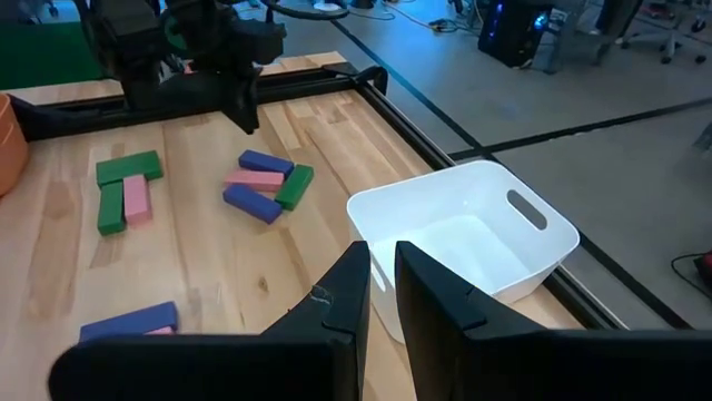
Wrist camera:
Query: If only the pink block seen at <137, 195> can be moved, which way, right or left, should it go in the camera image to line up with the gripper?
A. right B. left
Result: A
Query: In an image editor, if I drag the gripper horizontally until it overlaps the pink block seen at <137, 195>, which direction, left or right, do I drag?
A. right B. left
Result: B
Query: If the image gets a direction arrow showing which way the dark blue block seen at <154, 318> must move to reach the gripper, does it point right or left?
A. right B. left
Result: A
